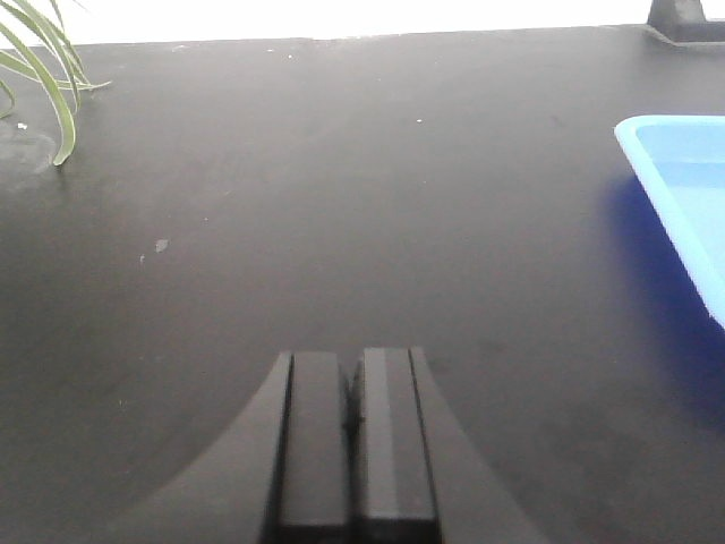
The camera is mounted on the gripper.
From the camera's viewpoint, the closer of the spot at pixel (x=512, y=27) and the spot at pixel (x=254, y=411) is the spot at pixel (x=254, y=411).
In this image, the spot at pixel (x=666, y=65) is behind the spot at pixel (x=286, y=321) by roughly 29 cm.
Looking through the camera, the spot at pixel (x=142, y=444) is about 26 cm away.
